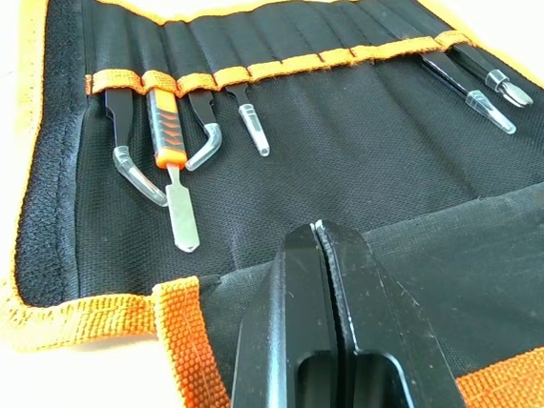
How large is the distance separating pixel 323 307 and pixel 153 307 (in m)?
0.05

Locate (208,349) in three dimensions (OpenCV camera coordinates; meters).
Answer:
(-0.014, 0.033, 0.086)

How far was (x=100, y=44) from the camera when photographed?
0.16 metres

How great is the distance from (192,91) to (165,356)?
10.7 cm

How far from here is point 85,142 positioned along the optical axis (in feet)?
0.41

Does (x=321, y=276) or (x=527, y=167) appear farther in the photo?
(x=527, y=167)

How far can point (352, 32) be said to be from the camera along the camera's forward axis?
0.19m

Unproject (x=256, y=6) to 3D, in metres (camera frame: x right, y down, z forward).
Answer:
(-0.009, -0.109, 0.205)

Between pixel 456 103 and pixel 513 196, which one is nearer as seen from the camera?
pixel 513 196

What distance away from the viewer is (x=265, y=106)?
0.512 ft

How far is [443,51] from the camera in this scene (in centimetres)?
18.1

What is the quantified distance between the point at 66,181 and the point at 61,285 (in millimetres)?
34

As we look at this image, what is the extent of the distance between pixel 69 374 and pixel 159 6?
0.17 metres

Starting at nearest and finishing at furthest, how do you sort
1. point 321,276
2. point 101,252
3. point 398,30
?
point 321,276, point 101,252, point 398,30

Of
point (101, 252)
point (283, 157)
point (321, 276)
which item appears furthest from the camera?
point (283, 157)

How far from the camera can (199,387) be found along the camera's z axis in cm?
8.1

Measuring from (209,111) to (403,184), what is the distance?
0.08 m

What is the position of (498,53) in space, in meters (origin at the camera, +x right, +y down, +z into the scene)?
(0.112, -0.074, 0.180)

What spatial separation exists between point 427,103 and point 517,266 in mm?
84

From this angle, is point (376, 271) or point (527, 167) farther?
point (527, 167)

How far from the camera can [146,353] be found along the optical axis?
0.298 ft

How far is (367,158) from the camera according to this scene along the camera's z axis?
13.9cm

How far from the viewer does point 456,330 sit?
9.7 centimetres
